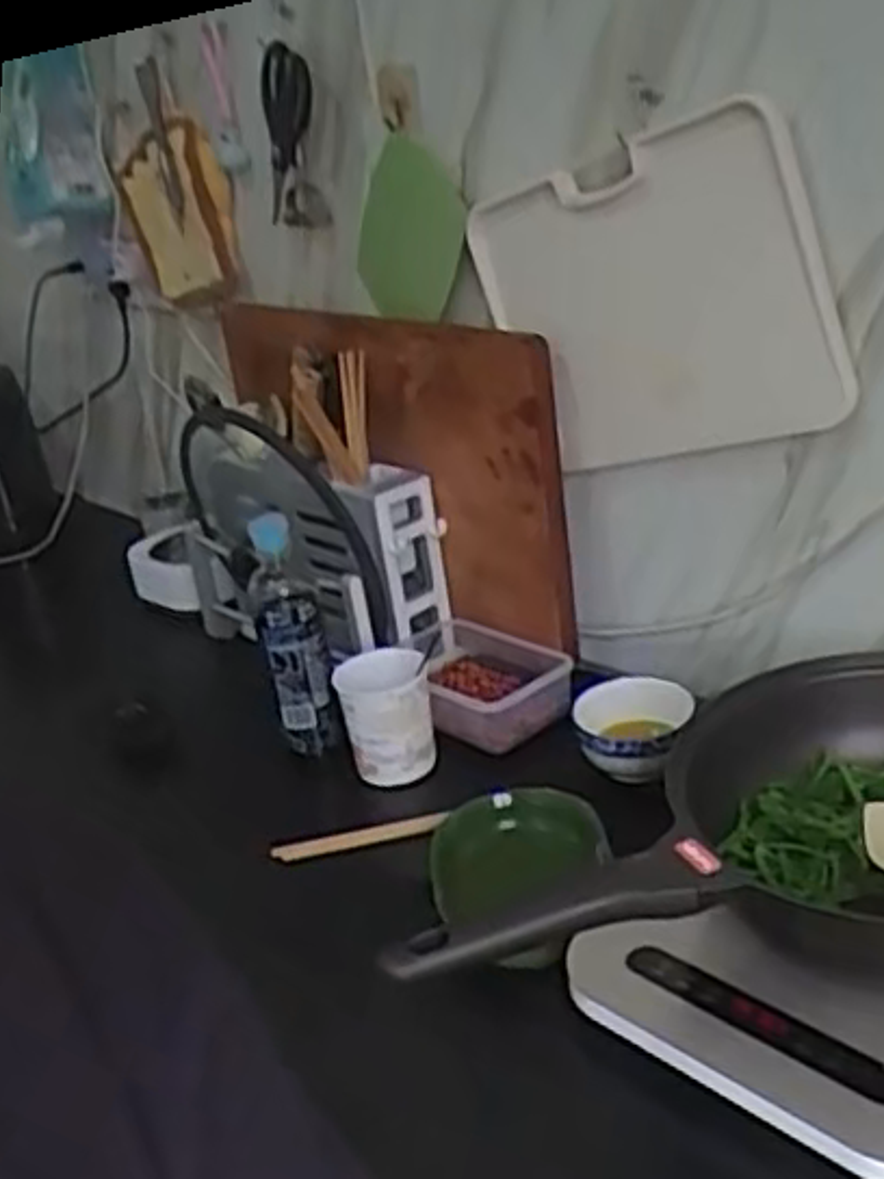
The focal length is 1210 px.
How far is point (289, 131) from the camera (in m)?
1.17
